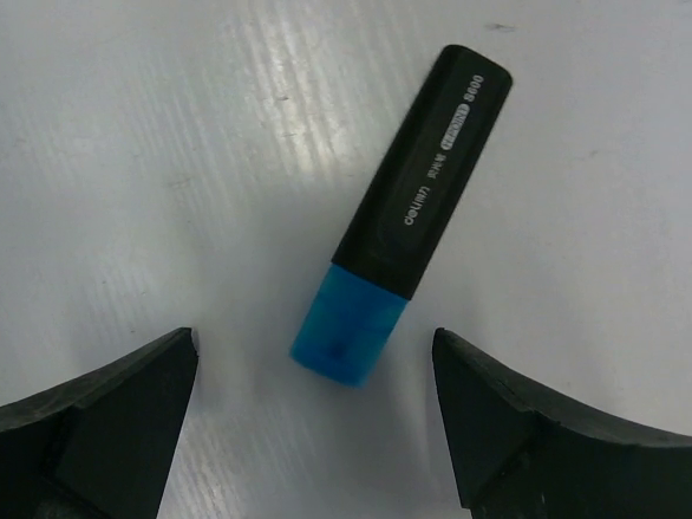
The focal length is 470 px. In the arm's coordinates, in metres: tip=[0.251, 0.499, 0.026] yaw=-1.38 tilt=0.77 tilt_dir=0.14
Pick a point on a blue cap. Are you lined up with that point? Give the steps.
Blue cap: pixel (352, 316)
Spot straight below the gripper: (312, 339)
Error right in the image ≈ 0.012 m
Error up in the image ≈ 0.010 m
Image right, in the arm's axes = (cos(yaw), sin(yaw)) = (cos(-1.38), sin(-1.38)) = (0.190, -0.982)
Image up, in the arm's axes = (-sin(yaw), cos(yaw)) = (0.982, 0.190)
Move = error right × image right + error up × image up = 0.012 × (0.190, -0.982) + 0.010 × (0.982, 0.190) = (0.012, -0.010) m
Goal = tip + move = (0.251, 0.499) + (0.012, -0.010) = (0.263, 0.489) m
Length of the move = √(0.012² + (-0.010)²) = 0.016 m
Lined up (within 0.02 m)? 0.016 < 0.02, so yes
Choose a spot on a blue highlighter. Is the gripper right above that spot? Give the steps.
Blue highlighter: pixel (399, 221)
Spot straight below the gripper: (312, 339)
Error right in the image ≈ 0.024 m
Error up in the image ≈ 0.037 m
Image right, in the arm's axes = (cos(yaw), sin(yaw)) = (cos(-1.38), sin(-1.38)) = (0.190, -0.982)
Image up, in the arm's axes = (-sin(yaw), cos(yaw)) = (0.982, 0.190)
Move = error right × image right + error up × image up = 0.024 × (0.190, -0.982) + 0.037 × (0.982, 0.190) = (0.041, -0.017) m
Goal = tip + move = (0.251, 0.499) + (0.041, -0.017) = (0.292, 0.482) m
Length of the move = √(0.041² + (-0.017)²) = 0.044 m
Lined up (within 0.02 m)? 0.044 ≥ 0.02, so no
